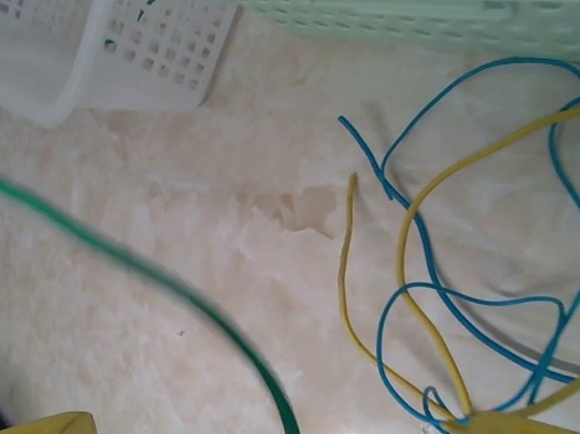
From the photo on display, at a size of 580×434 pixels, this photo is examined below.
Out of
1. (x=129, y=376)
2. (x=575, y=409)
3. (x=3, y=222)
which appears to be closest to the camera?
(x=575, y=409)

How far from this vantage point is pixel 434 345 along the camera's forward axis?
214 mm

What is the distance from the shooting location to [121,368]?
36.0 cm

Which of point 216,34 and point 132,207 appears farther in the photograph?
point 132,207

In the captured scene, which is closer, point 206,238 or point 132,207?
point 206,238

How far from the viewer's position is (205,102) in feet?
1.125

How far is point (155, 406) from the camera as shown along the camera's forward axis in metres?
0.328

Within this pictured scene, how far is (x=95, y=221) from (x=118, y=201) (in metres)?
0.038

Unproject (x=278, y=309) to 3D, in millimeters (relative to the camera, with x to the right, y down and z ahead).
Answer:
(-6, 52, 273)

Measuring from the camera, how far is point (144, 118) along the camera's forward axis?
0.390 metres

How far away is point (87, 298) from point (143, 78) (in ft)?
0.691

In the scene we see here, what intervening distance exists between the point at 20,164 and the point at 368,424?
485 mm

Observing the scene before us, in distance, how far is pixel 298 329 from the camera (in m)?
0.262

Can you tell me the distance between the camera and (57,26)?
0.436 meters

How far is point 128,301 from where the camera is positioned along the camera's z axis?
0.367m

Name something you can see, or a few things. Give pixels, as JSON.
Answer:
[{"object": "blurred green cable", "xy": [255, 358]}]

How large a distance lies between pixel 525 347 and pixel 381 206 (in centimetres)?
9.1

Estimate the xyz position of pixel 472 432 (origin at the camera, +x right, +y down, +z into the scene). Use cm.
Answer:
(3.4, 4.0, 8.9)
